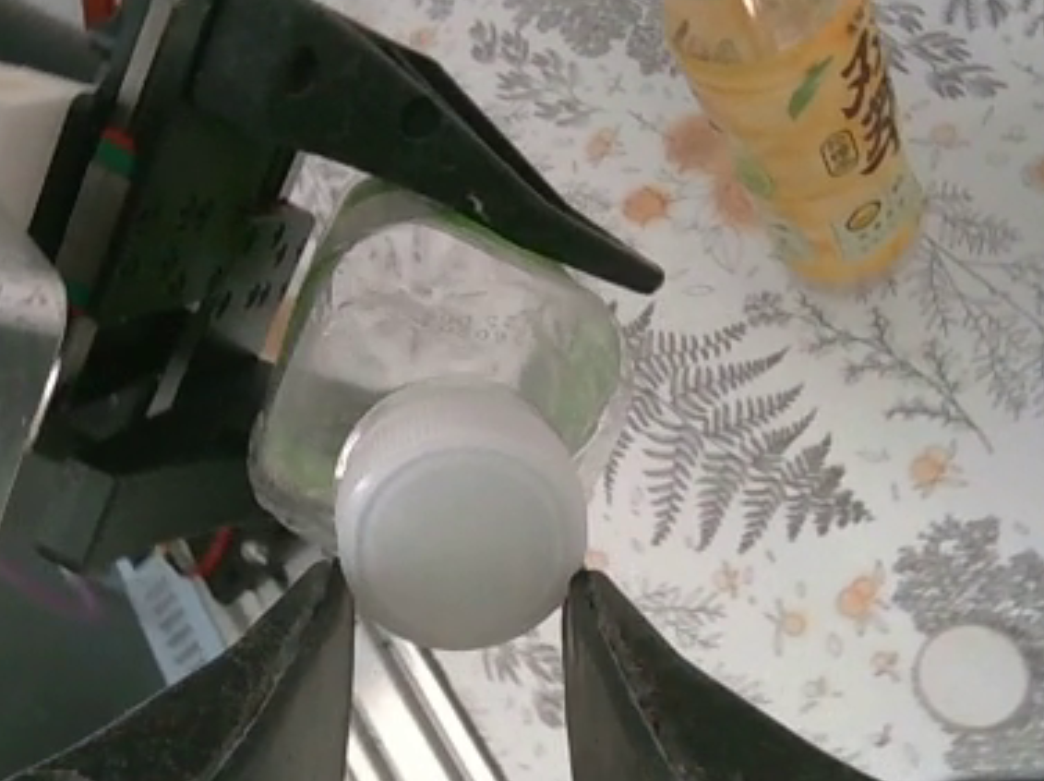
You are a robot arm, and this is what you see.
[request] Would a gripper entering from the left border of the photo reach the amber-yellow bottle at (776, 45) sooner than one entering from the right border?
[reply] no
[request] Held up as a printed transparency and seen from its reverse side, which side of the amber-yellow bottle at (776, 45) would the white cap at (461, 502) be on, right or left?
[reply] right
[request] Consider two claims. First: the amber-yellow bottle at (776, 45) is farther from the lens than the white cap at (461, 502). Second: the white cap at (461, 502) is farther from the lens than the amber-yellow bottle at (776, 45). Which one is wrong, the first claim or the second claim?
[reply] the second claim
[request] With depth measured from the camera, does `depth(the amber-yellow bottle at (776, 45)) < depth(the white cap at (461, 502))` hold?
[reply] no
